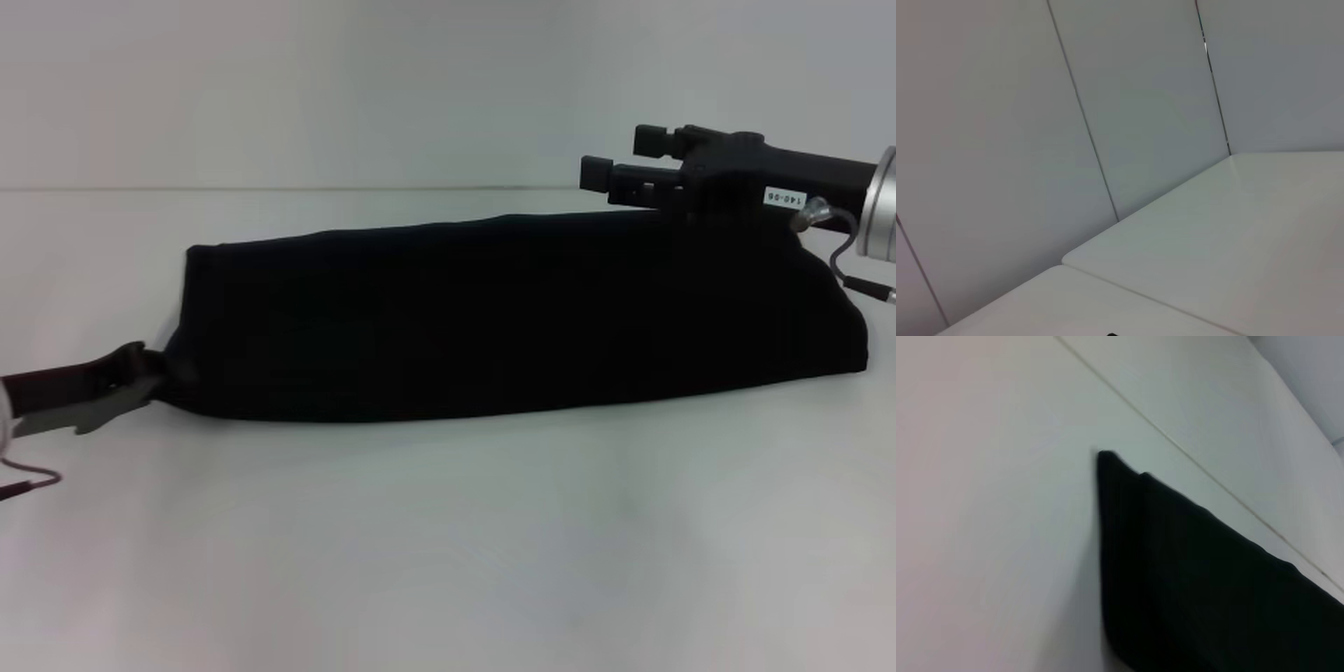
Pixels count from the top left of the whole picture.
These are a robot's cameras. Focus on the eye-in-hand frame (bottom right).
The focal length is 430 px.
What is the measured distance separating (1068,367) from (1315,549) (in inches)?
16.44

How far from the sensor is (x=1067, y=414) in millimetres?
268

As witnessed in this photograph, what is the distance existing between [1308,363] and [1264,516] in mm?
646

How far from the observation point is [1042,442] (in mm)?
238

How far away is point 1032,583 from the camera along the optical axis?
0.625ft

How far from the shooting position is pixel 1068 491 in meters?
0.24

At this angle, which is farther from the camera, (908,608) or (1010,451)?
(1010,451)

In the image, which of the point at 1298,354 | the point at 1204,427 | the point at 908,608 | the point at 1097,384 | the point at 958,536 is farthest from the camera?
the point at 1298,354

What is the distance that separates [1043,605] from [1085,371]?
0.611ft

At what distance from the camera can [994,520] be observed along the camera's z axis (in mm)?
189

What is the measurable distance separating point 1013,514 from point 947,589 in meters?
0.05

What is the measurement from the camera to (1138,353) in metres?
0.40

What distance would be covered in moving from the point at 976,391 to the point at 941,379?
0.75 inches

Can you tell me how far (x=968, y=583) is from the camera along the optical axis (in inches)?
6.57

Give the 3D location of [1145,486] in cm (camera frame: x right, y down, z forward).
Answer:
(2.1, -1.4, 28.9)

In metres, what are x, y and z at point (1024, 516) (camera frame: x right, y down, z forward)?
(-0.043, 0.005, 0.204)

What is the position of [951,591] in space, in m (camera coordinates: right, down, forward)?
(-0.061, 0.032, 0.160)

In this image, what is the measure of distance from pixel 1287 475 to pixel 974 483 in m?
0.52

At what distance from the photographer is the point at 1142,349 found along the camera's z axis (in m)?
0.41

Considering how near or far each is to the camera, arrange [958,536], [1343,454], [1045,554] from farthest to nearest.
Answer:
[1343,454] → [1045,554] → [958,536]

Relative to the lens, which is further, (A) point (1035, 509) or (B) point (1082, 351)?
(B) point (1082, 351)

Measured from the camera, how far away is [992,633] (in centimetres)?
16.6

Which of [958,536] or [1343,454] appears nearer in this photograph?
[958,536]
